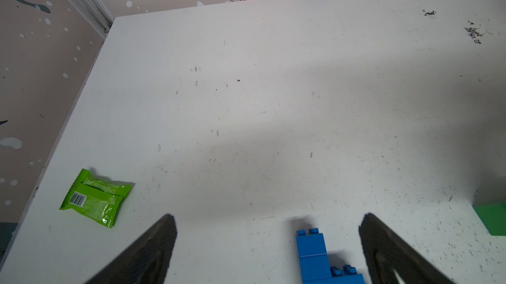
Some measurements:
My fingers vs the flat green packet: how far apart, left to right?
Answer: 24.1 cm to the left.
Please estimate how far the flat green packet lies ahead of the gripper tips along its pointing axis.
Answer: About 12.5 cm.
